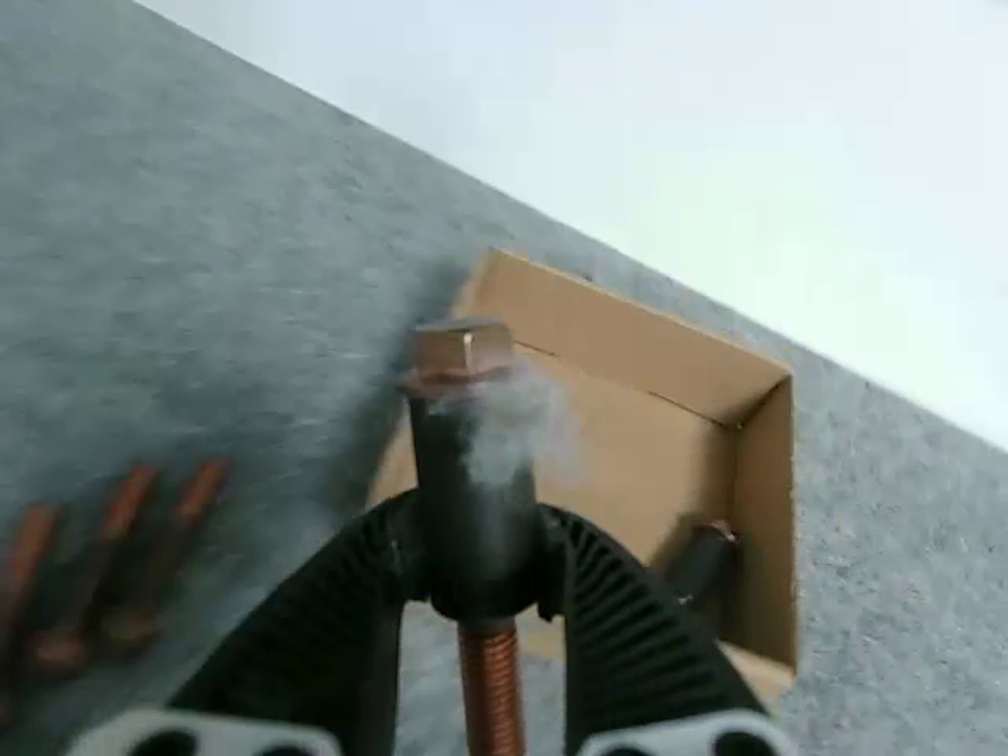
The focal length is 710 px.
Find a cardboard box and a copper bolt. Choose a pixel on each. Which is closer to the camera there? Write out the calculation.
Cardboard box: pixel (684, 413), depth: about 37.0 cm
Copper bolt: pixel (131, 622), depth: about 23.1 cm
Compare the depths: 23.1 < 37.0
Answer: copper bolt
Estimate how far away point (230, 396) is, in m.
0.298
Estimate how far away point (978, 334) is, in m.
0.400
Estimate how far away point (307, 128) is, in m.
0.426
